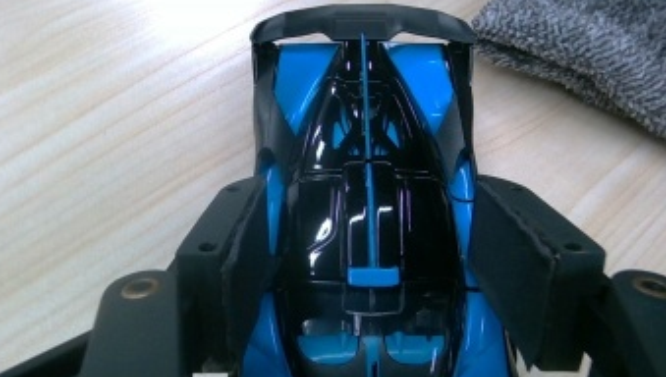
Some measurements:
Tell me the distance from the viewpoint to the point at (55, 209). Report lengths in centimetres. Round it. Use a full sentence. Seen from the camera, the point at (55, 209) lies at a depth of 14 centimetres.
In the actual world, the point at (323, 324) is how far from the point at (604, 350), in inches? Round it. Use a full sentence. The point at (604, 350) lies at a distance from the point at (323, 324) of about 2 inches.
